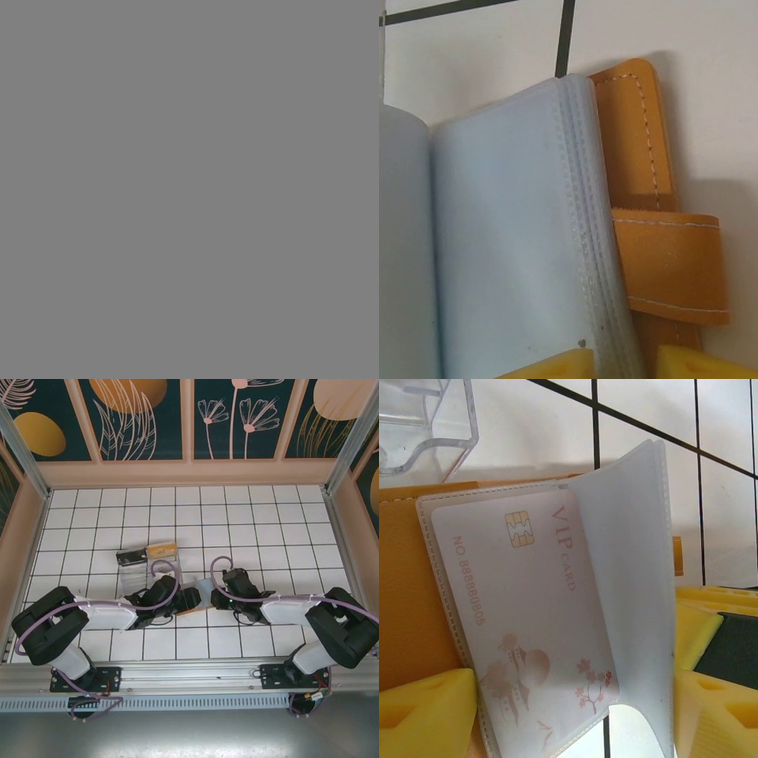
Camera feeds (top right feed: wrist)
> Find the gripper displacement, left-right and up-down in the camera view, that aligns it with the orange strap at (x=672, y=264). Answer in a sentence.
Move 0.9 cm to the right and 2.7 cm up.
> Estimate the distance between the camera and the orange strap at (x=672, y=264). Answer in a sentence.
I'd estimate 8.2 cm.
